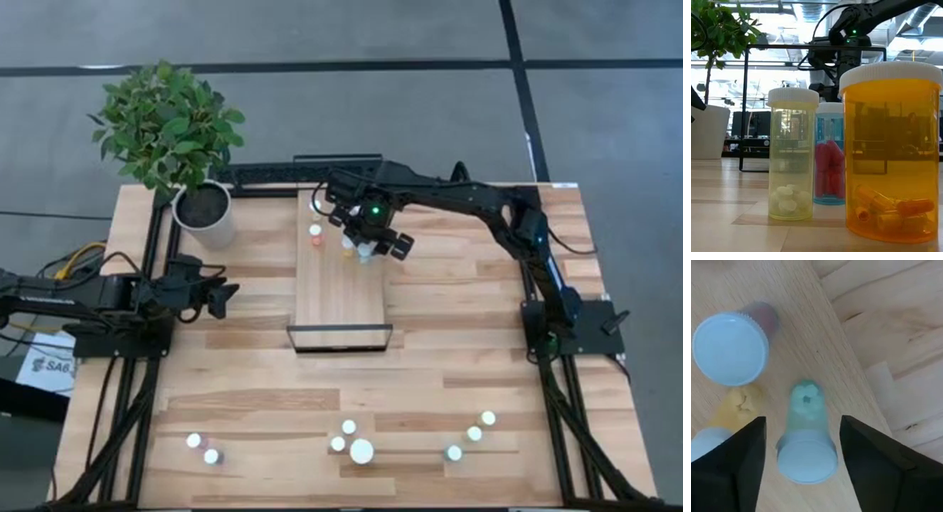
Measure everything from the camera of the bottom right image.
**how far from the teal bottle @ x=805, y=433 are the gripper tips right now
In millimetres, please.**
Approximately 13 millimetres.

